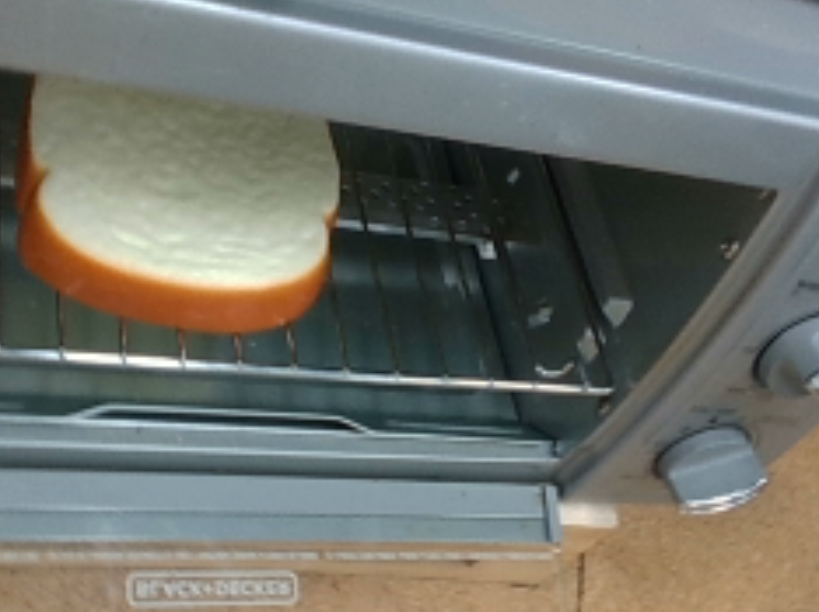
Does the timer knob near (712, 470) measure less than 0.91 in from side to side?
Nope
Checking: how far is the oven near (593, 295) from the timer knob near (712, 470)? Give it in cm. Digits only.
7.9
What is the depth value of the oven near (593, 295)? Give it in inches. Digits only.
16.0
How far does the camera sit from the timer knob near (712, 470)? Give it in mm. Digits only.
403
